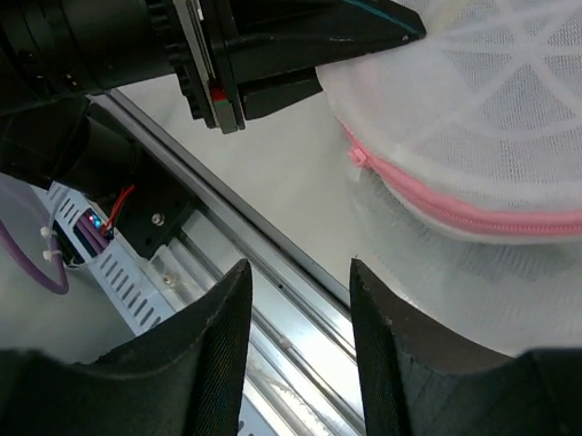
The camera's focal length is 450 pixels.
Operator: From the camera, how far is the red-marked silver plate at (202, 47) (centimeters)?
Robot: 15.8
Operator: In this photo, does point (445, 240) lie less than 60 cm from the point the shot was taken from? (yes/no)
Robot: Yes.
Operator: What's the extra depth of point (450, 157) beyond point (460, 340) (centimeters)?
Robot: 6.3
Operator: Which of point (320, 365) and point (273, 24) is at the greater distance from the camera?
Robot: point (320, 365)
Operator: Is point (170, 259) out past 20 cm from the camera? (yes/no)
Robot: Yes.
